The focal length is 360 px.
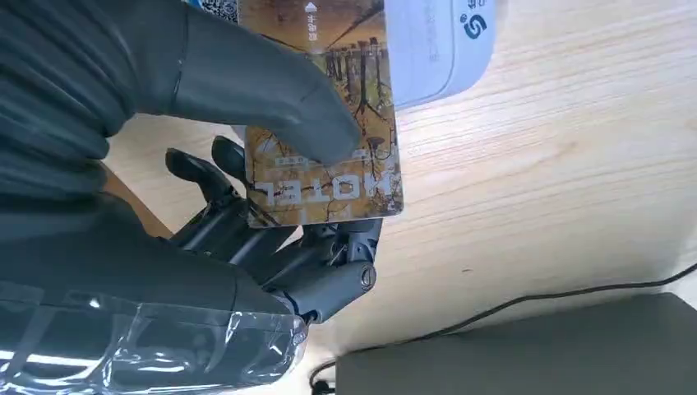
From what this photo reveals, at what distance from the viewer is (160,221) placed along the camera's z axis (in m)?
0.26

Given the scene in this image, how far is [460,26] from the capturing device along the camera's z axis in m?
0.16

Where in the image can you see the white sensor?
[436, 49]

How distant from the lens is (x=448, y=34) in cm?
15.7

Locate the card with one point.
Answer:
[329, 191]

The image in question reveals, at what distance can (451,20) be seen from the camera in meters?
0.15

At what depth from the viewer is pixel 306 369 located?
18.95 inches
